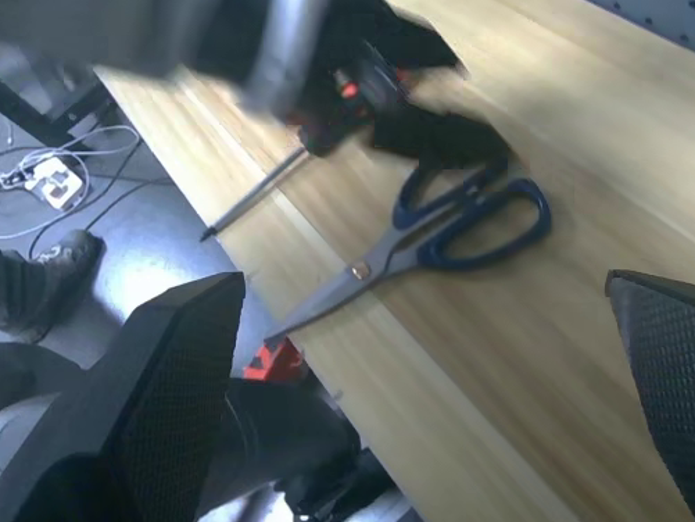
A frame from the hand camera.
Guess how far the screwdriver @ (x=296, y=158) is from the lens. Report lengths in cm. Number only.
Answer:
37
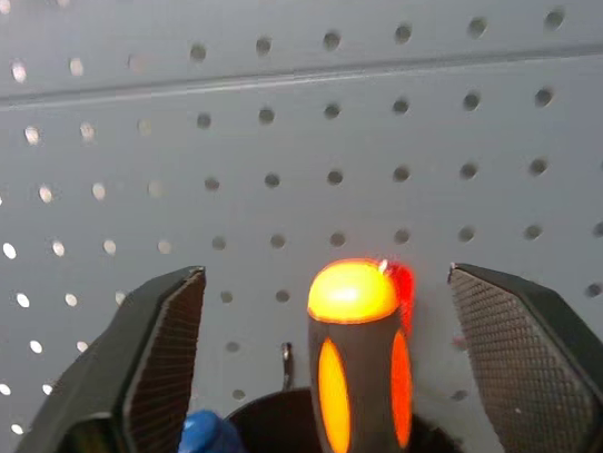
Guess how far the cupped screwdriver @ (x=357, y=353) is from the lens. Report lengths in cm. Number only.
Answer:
11
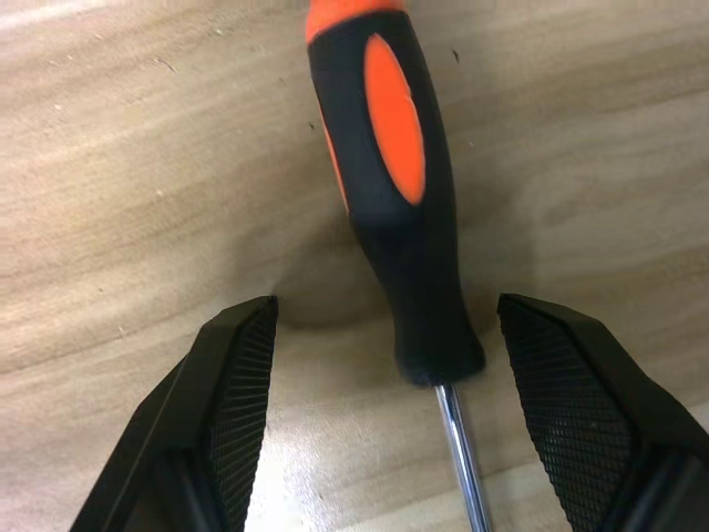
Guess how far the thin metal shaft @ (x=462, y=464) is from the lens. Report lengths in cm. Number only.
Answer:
10
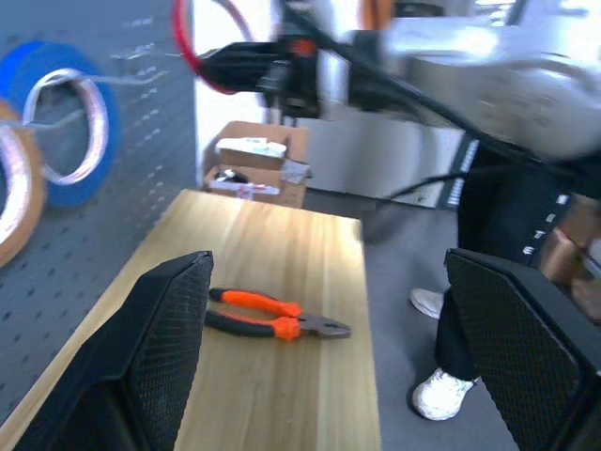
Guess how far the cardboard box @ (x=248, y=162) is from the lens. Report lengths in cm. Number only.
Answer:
114
